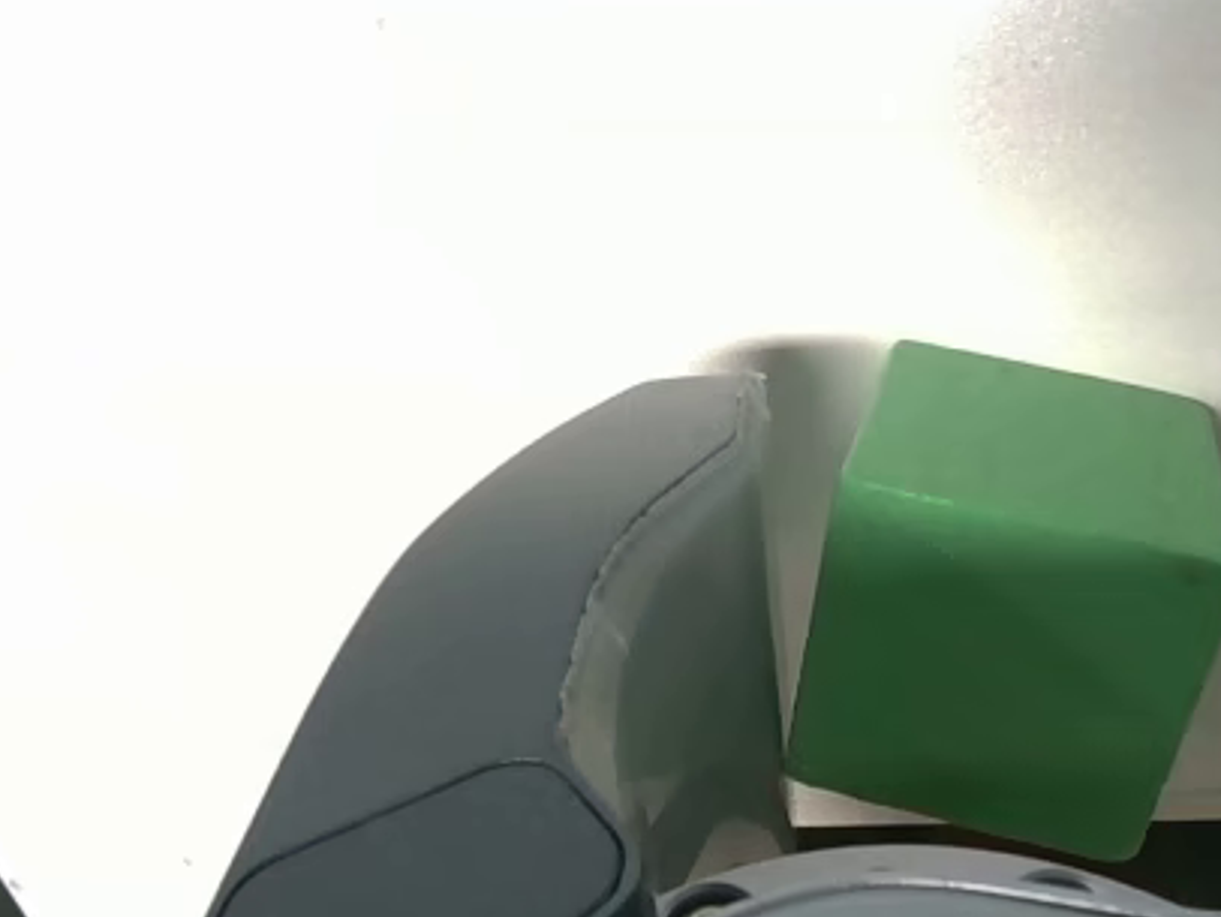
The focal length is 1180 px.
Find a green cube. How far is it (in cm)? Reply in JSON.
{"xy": [1033, 560], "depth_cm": 11.2}
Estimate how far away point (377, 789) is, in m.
0.074
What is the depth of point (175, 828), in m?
0.231
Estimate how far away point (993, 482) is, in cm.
11.6
